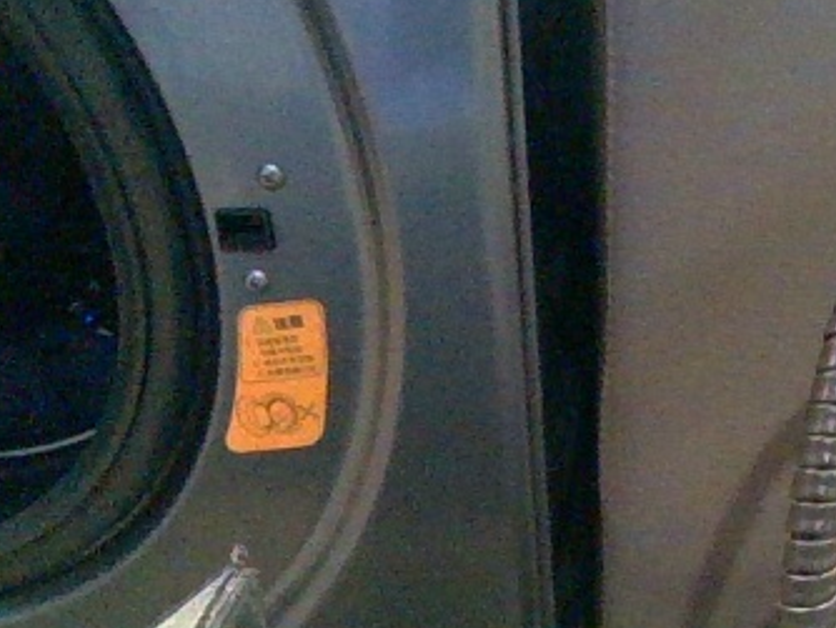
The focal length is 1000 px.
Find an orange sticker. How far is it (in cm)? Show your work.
Position in the image: (279, 409)
Edge pixels: (239, 376), (326, 376)
Span in the image = 326 - 239 = 87 px
Physical span ≈ 3.2 cm
Depth = focal length * physical span / span in the image = 1000 * 3.2 / 87 = 36.8 cm
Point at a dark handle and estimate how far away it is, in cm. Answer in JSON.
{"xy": [807, 609], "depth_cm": 20.9}
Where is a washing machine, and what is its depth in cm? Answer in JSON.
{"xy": [151, 238], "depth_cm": 32.8}
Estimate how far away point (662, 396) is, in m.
0.368
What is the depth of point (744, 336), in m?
0.351
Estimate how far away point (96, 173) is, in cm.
32.1
